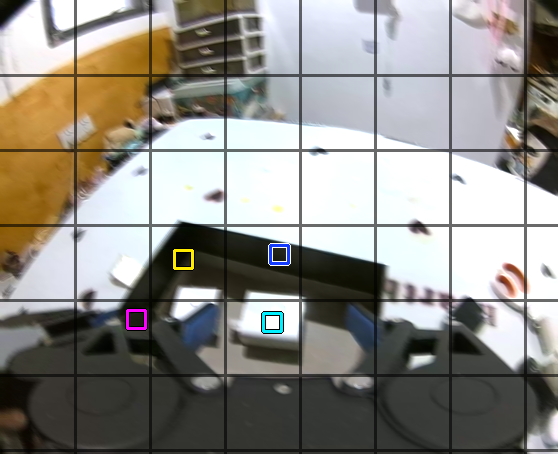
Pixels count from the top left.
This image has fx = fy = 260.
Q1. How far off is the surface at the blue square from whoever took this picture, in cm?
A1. Approximately 22.6 cm.

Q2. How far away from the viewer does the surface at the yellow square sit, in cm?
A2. 25.7 cm, roughly.

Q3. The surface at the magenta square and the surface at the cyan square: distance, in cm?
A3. roughly 11.9 cm

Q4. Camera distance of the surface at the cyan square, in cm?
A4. That's 20.9 cm.

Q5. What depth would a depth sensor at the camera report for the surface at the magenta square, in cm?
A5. Somewhere near 19.1 cm.

